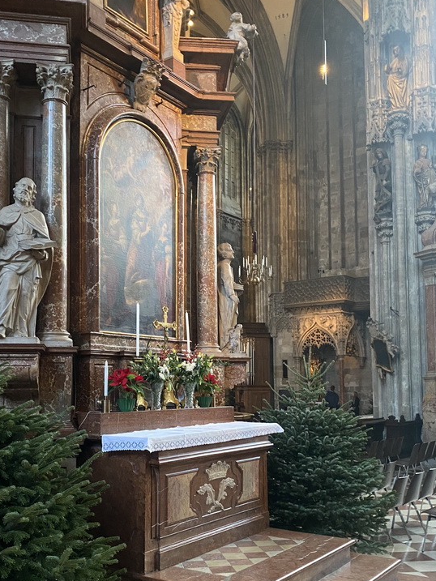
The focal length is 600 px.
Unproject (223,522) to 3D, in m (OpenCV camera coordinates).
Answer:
(0.05, 1.95, 4.92)

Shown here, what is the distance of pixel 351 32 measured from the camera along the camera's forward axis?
2441cm

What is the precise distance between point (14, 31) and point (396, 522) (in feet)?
23.4

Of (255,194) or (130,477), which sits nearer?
(130,477)

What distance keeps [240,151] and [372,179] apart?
43.1 feet

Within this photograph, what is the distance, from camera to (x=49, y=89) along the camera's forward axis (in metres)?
5.53

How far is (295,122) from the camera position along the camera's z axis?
2478cm

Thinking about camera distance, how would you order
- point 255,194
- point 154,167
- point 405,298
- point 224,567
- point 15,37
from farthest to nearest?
point 255,194 > point 405,298 > point 154,167 > point 15,37 > point 224,567

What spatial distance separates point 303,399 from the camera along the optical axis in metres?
6.65

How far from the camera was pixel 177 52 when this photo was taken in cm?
730

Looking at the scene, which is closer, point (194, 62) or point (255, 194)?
point (194, 62)

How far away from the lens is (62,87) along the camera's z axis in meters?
5.55

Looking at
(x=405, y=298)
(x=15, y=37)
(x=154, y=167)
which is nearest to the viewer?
(x=15, y=37)

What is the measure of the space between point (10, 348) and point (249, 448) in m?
2.23

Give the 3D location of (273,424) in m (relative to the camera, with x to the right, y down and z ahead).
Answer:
(0.52, 1.27, 5.62)

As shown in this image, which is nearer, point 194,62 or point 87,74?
point 87,74

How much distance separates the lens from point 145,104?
6655mm

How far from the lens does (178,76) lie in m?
7.10

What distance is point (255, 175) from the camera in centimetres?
2448

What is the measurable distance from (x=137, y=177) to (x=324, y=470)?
3.63 m

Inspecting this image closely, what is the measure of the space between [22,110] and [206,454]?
3.65 m

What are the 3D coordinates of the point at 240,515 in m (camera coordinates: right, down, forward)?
(0.20, 1.99, 5.17)

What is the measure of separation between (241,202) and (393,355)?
14.6m
